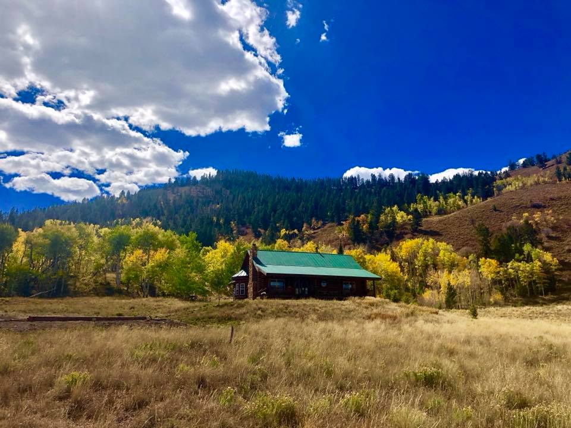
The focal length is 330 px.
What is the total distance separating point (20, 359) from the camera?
7.33 m

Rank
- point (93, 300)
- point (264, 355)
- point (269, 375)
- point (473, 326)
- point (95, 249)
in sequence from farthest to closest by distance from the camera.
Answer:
point (95, 249), point (93, 300), point (473, 326), point (264, 355), point (269, 375)

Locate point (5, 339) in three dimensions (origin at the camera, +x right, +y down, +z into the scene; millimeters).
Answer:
(-8154, 3640, 9656)

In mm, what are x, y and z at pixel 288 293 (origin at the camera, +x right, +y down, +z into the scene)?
(329, 9765, 40844)

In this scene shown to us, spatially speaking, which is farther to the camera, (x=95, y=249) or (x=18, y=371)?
(x=95, y=249)

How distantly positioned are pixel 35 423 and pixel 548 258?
319ft

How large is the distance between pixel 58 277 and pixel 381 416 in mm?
77829

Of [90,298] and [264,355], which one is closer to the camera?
[264,355]

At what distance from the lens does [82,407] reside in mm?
5418

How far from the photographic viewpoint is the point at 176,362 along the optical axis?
7.95m

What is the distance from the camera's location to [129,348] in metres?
8.52

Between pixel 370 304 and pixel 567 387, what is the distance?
2761 cm

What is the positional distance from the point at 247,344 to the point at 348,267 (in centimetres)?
3819

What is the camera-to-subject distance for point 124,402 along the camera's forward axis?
5.53 metres

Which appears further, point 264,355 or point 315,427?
point 264,355

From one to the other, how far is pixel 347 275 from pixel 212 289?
90.5 feet

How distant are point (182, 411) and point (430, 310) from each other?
3425 centimetres

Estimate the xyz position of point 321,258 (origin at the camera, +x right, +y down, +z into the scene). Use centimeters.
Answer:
(509, 635, 4694)

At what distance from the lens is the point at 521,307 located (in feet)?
197

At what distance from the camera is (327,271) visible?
43031 mm

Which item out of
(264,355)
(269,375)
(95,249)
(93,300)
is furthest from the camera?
(95,249)

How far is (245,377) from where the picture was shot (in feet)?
23.3

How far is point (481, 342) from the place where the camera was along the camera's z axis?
13.8 metres
